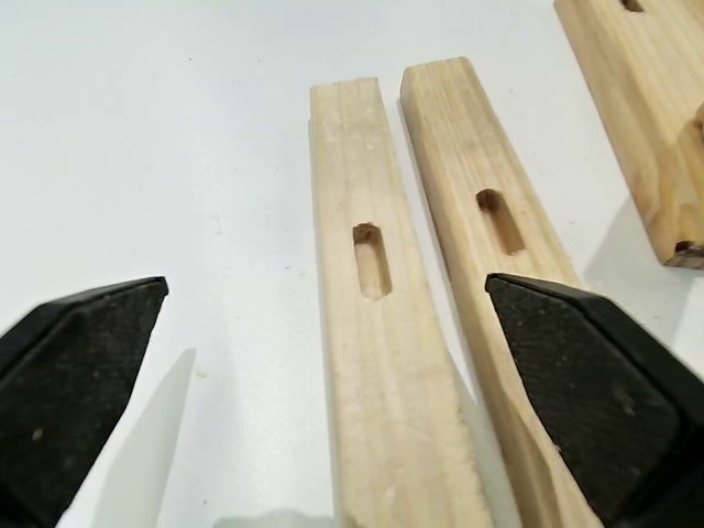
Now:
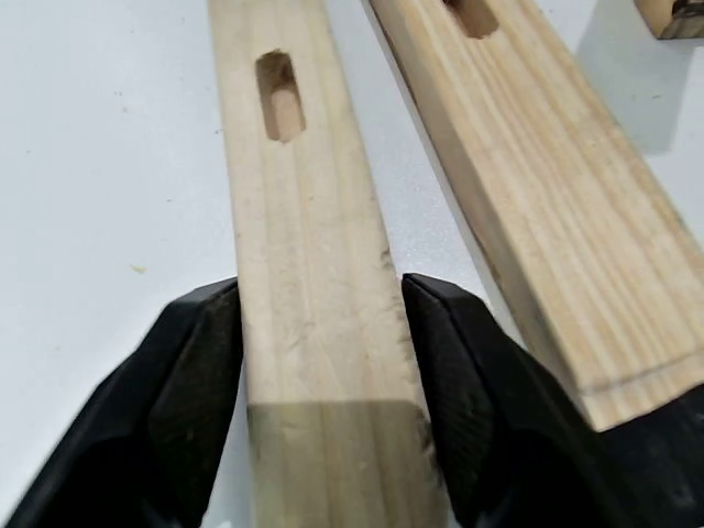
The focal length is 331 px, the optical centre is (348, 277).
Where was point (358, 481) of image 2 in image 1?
out of view
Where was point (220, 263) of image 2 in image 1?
[271, 386]
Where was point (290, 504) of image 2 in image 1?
out of view
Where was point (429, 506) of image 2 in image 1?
out of view
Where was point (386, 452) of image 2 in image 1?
out of view
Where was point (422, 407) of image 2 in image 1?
out of view
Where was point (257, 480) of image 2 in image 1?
out of view
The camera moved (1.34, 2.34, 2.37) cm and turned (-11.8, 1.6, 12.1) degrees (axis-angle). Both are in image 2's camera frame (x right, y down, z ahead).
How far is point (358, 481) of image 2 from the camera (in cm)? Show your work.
Match in image 1: out of view, so can't triangulate
Depth ≈ 6.7 cm
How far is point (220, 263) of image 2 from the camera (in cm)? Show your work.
Match in image 1: (271, 386)
Lens distortion: small
With the camera's turn undone = (271, 386) rotated by (11.8, -1.6, -12.1) degrees = (282, 329)
Parallax in y = 329 - 263 = 66 px
Pixels from centre = 329 - 277 = 52 px
Depth = (focal length × move down - pixels from centre × move ahead) / parallax = (331 × 2.34 - 52 × 2.37) / 66 = (774.54 - 123.24) / 66 = 651.3 / 66 = 9.9 cm
